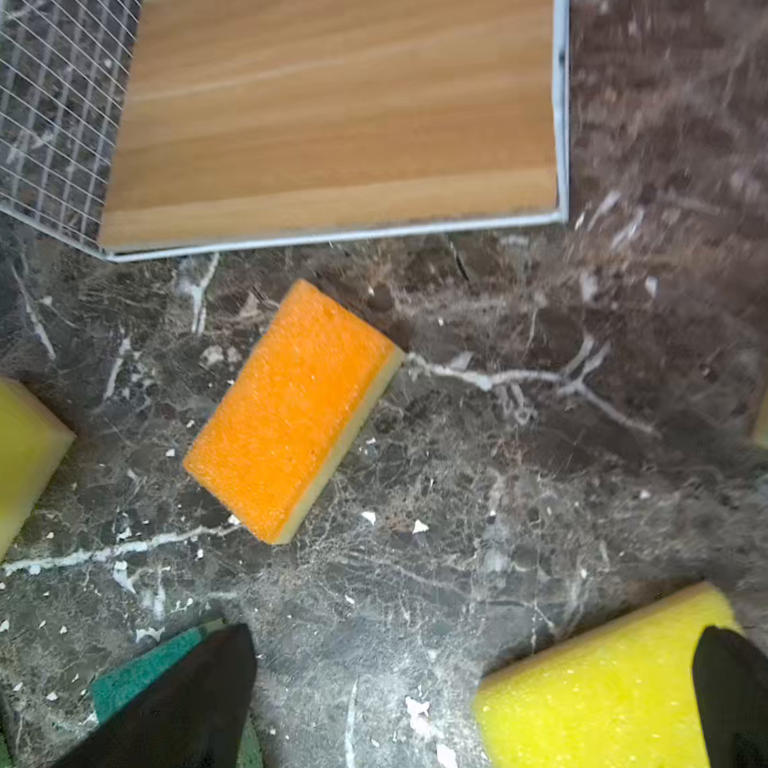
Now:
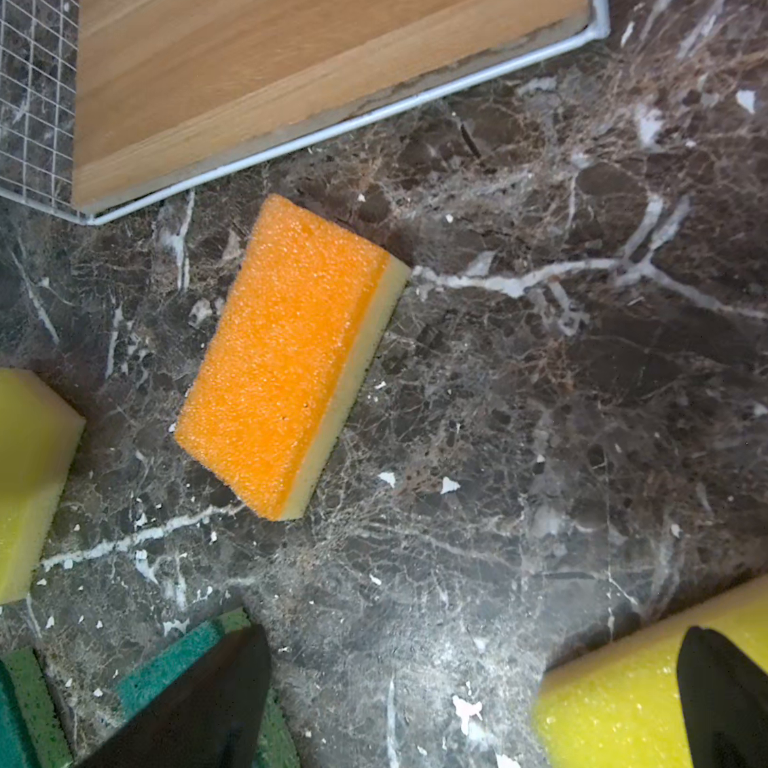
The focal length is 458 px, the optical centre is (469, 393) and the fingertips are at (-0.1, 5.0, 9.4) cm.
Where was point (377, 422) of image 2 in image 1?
[365, 470]
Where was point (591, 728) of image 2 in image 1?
[514, 714]
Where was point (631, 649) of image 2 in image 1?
[546, 658]
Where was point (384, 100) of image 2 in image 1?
[400, 225]
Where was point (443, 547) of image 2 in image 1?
[410, 576]
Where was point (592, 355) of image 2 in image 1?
[537, 441]
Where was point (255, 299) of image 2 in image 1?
[276, 359]
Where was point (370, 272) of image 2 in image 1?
[378, 355]
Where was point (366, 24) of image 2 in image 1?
[393, 167]
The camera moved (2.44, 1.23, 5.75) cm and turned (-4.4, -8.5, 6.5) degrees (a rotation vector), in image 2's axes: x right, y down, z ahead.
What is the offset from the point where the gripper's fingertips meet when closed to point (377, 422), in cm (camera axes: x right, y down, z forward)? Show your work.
In image 1: (365, 470)
Lens distortion: small
Corrected for the turn = (365, 470) rotated by (4.4, 8.5, -6.5) degrees = (442, 440)
Disparity in x = 442 − 377 = 65 px
Pixels from centre = 442 − 469 = -27 px
Depth = (focal length × move right − pixels from centre × move ahead) ÷ disparity = (458 × 2.44 − (-27) × 5.75) ÷ 65 = (1117.52 − (-155.25)) ÷ 65 = 1272.77 ÷ 65 = 19.6 cm
Right of the camera = (x − centre x) × depth ÷ focal length = (377 − 469) × 19.6 ÷ 458 = -3.9 cm
Down from the camera = (y − centre y) × depth ÷ focal length = (422 − 393) × 19.6 ÷ 458 = 1.2 cm
From the fingertips = (right, down, depth) − fingertips = (-3.9, 1.2, 19.6) − (-0.1, 5.0, 9.4) = (-3.8, -3.8, 10.2) cm
Between the fingers? no
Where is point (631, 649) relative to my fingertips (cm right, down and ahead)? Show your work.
In image 1: (546, 658)
Lens distortion: small, but non-square pixels can throw off triangulation
Estimated depth ≈ 14.4 cm
Right of the camera ≈ 5.1 cm
Down from the camera ≈ 7.5 cm
From the fingertips = (right, down, depth) − fingertips = (5.1, 7.5, 14.4) − (-0.1, 5.0, 9.4) = (5.2, 2.5, 5.0) cm
Between the fingers? no
